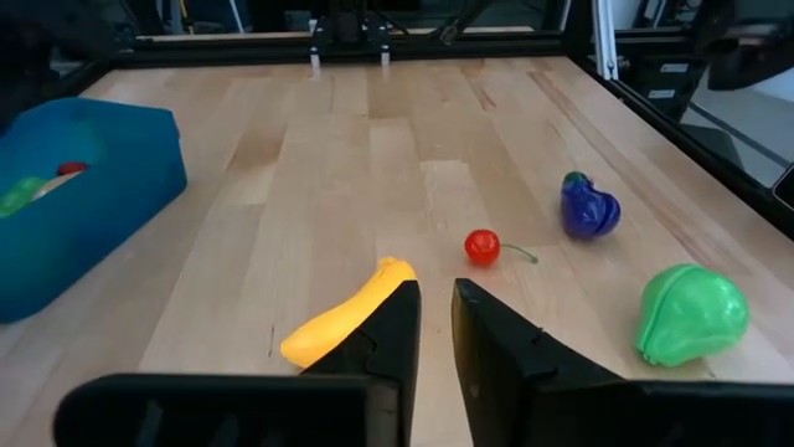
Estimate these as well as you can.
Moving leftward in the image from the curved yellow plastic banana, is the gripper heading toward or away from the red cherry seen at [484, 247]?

away from

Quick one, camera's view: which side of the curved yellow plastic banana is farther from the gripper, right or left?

left

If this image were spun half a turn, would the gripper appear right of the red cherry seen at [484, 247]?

yes

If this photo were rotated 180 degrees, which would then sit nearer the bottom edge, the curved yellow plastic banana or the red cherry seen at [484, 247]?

the red cherry

